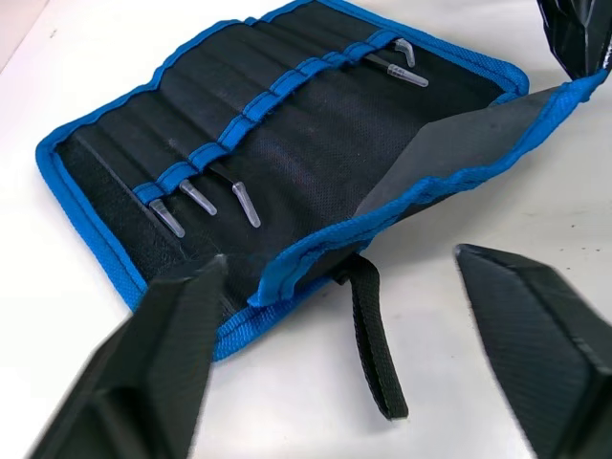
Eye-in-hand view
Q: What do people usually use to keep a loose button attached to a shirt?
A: Needle and thread
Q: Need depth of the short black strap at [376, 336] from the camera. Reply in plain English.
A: That's 129 mm.
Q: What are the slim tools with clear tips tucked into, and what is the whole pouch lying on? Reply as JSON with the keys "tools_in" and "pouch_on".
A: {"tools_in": "slots in the black fabric pouch", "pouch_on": "a white surface"}
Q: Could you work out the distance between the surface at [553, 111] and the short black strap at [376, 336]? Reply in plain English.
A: 100 mm
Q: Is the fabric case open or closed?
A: The case is open, with its flap lifted up at one corner.
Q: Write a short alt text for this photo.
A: A robot gripper's view of a black fabric tool roll with blue edging on a pale tabletop.
